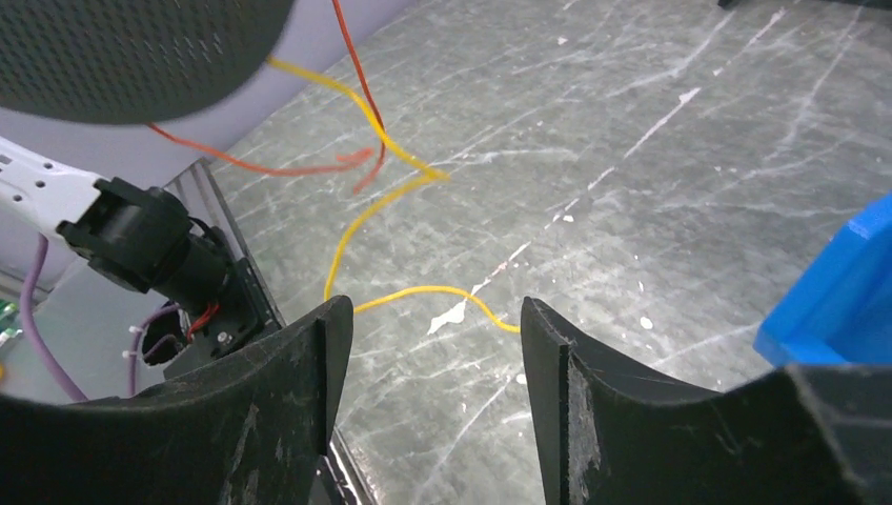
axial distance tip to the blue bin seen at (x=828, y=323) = 0.045 m
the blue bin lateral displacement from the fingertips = 0.205 m right
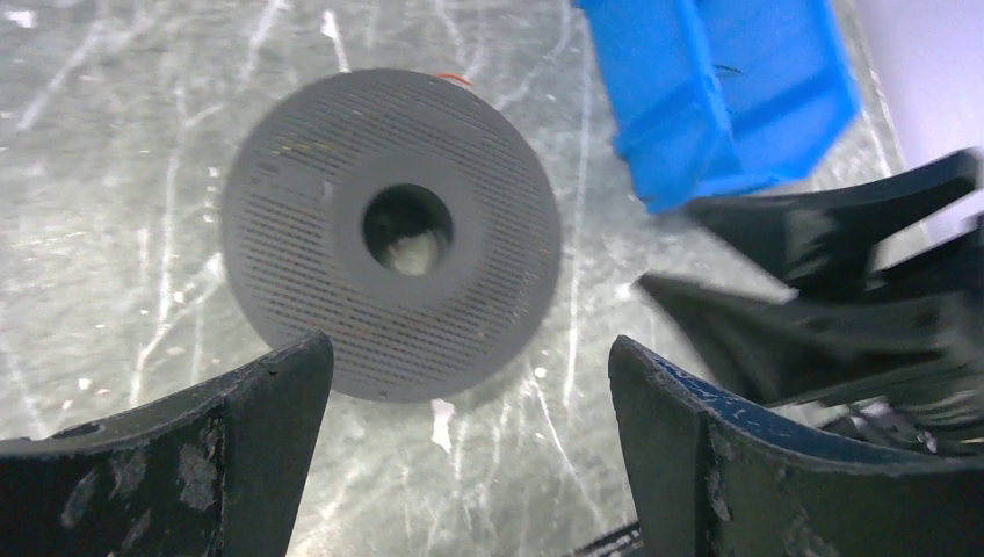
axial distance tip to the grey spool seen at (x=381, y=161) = 0.158 m
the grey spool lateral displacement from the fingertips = 0.060 m left
